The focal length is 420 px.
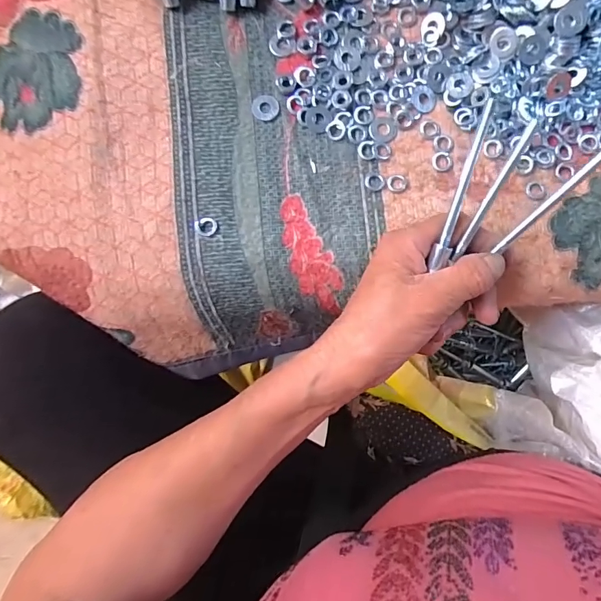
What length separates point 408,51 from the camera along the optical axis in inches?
10.79

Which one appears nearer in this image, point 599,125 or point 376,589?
point 376,589

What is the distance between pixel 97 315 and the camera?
0.311 meters

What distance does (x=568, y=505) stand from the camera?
0.281m

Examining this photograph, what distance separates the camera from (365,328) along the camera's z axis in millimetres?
230

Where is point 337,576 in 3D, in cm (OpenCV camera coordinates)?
(2.2, 14.4, 23.3)

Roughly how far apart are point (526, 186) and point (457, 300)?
0.112m

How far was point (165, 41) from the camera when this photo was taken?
0.292 metres

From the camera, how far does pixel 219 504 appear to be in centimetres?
26.5

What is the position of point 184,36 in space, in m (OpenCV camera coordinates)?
(-0.079, -0.185, 0.292)

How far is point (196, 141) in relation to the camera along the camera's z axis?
0.966 ft

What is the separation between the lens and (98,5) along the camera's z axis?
296 millimetres

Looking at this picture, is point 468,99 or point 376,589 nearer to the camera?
point 376,589

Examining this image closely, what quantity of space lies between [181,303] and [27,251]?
0.107 meters

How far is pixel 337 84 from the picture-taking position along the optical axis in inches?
11.14

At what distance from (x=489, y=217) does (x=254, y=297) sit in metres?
0.173

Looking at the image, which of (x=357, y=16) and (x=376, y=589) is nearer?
(x=376, y=589)

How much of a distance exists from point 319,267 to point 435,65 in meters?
0.164

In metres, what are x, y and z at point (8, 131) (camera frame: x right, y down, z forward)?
(-0.204, -0.123, 0.323)

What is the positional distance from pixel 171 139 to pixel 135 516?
9.15 inches

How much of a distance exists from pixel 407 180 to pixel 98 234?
0.695ft
